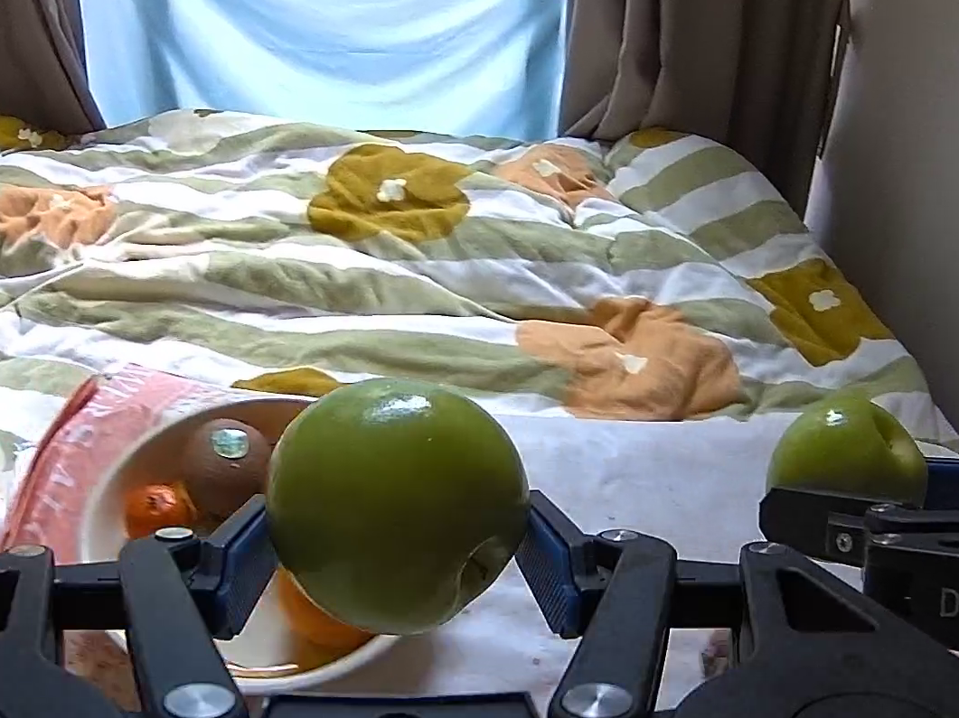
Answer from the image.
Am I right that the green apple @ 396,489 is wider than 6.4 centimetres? no
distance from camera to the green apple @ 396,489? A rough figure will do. roughly 12 centimetres
